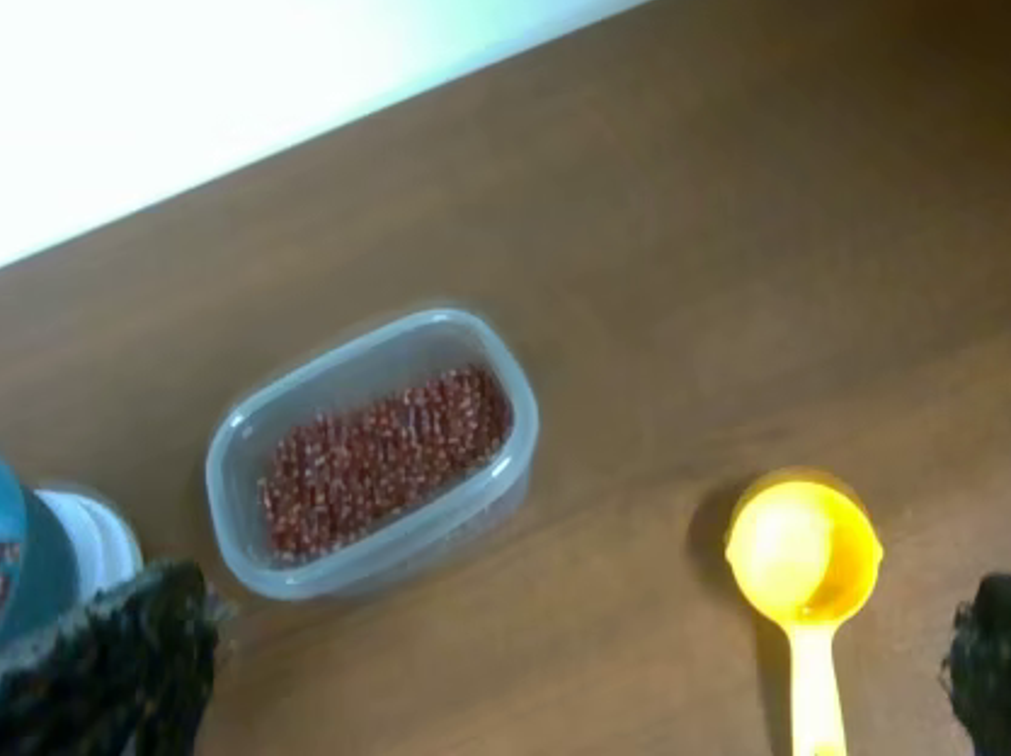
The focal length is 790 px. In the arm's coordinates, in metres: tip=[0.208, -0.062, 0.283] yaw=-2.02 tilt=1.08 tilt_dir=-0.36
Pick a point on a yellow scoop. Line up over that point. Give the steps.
Yellow scoop: pixel (803, 548)
Spot straight below the gripper: below the image
Gap right in the image ≈ 0.050 m
Gap up in the image ≈ 0.111 m
Image right, in the arm's axes = (cos(yaw), sin(yaw)) = (cos(-2.02), sin(-2.02)) = (-0.434, -0.901)
Image up, in the arm's axes = (-sin(yaw), cos(yaw)) = (0.901, -0.434)
Move = gap right * image right + gap up * image up = 0.050 * (-0.434, -0.901) + 0.111 * (0.901, -0.434) = (0.078, -0.093) m
Goal = tip + move = (0.208, -0.062) + (0.078, -0.093) = (0.286, -0.155) m
Distance to move = sqrt(0.078^2 + (-0.093)^2) = 0.121 m
Lined up before the move (within 0.02 m)? 0.121 >= 0.02, so no
